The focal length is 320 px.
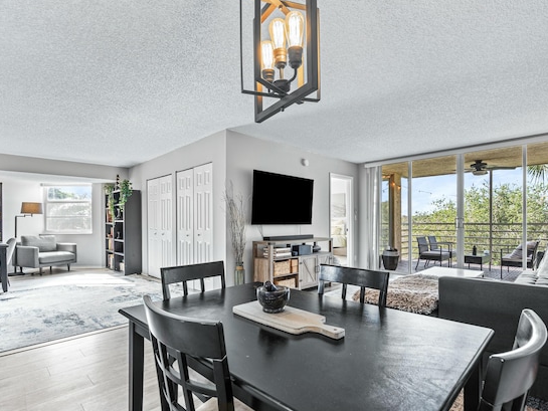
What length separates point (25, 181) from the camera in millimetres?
7760

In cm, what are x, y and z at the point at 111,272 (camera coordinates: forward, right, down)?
(725, -363, 151)

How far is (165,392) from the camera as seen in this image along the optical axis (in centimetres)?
117

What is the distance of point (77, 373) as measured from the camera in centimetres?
253

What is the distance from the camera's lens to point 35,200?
26.0 feet

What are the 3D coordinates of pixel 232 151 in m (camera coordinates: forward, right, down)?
(4.77, -0.61, -0.81)

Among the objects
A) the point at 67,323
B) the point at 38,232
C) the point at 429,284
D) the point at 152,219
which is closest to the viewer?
the point at 429,284

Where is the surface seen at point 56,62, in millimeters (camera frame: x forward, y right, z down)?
(2685, -1772, -1168)

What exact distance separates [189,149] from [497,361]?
5383 millimetres

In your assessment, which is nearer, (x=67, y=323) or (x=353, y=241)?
(x=67, y=323)

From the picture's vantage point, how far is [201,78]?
2.97 metres

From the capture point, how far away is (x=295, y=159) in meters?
5.76

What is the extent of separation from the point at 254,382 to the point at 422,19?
230 centimetres

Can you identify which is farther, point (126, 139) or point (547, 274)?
point (126, 139)

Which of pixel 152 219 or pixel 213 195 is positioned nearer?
pixel 213 195

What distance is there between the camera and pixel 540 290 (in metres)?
1.92

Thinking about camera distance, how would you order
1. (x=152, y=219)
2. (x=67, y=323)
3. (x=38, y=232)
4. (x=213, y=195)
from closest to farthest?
(x=67, y=323), (x=213, y=195), (x=152, y=219), (x=38, y=232)

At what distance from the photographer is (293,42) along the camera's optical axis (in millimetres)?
1377

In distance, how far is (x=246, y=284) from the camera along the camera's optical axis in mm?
2173

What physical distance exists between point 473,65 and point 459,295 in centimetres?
192

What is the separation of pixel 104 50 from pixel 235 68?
3.30ft

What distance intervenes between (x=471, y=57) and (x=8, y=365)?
4.53 meters

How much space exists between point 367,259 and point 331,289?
1.95 metres
